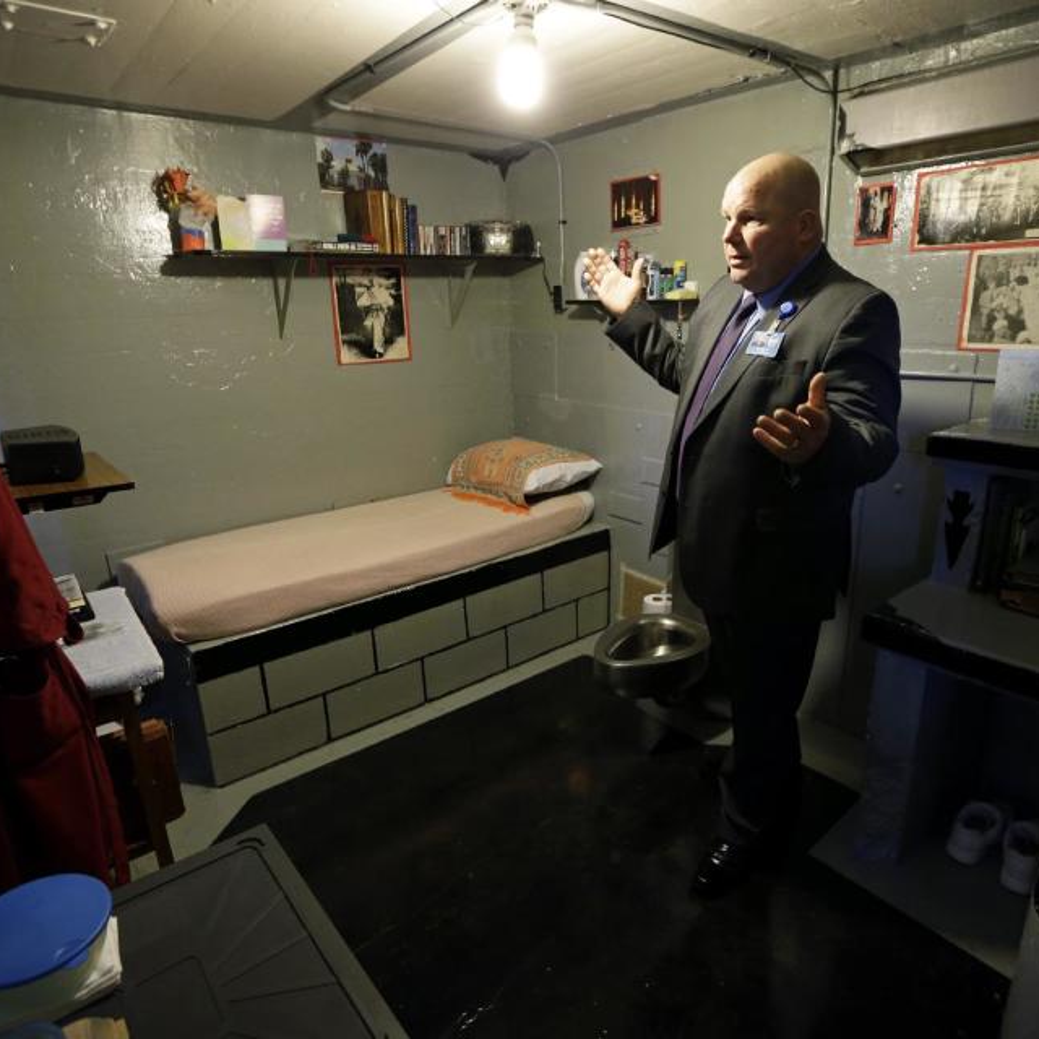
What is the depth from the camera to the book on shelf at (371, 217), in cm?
307.4
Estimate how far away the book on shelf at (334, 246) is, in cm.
285.7
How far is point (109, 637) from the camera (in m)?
1.787
